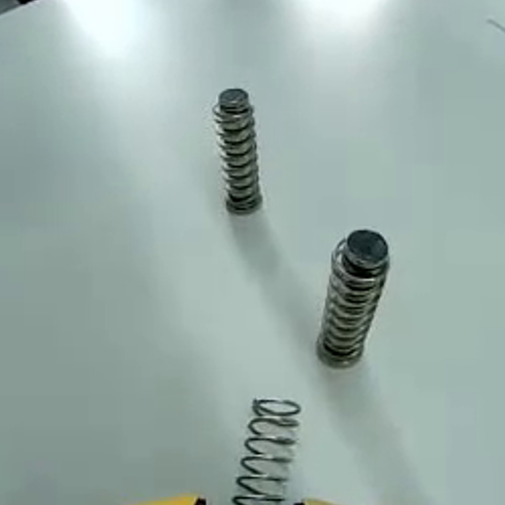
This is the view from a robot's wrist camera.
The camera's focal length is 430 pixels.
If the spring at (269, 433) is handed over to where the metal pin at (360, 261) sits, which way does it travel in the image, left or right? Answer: right
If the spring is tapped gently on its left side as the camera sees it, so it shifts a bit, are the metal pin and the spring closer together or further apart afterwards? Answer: closer together
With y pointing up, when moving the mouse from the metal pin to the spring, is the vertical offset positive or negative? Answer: negative
